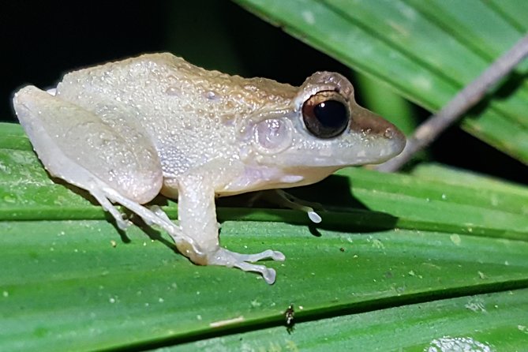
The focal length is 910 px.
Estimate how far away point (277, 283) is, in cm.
7.2
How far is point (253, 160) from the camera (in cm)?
8.4
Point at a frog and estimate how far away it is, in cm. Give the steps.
Pixel: (196, 141)
Edge pixels: (25, 132), (401, 147)
Apparent span = √((401 − 25)² + (147 − 132)²) = 376 px
Real span ≈ 3.4 cm
Depth = focal length × real span ÷ apparent span = 910 × 3.4 ÷ 376 = 8.2 cm
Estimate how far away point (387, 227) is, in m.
0.084
